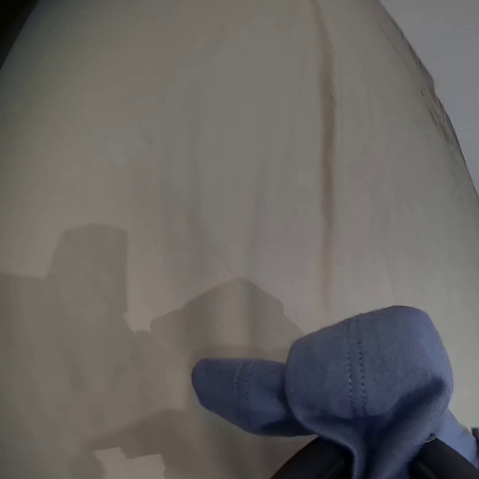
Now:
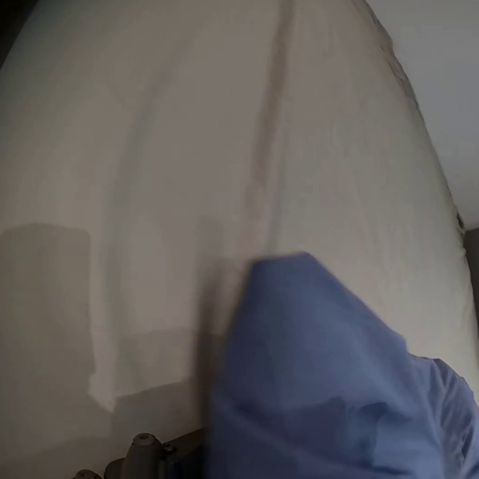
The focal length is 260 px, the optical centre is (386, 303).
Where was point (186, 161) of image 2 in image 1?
[283, 318]
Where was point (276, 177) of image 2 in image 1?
[334, 308]
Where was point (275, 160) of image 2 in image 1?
[332, 295]
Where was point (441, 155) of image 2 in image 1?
out of view
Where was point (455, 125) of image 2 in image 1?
out of view
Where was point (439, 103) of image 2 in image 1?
out of view
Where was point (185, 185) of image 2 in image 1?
[285, 333]
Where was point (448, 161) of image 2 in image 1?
out of view
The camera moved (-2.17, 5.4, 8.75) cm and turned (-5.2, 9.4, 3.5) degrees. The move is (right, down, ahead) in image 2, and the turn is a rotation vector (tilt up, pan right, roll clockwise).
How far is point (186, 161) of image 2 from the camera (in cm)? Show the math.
In image 1: (283, 318)
Lens distortion: too large to triangulate
Estimated depth: about 7.0 cm
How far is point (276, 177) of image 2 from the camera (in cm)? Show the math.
In image 1: (334, 308)
Lens distortion: too large to triangulate
Estimated depth: about 11.8 cm
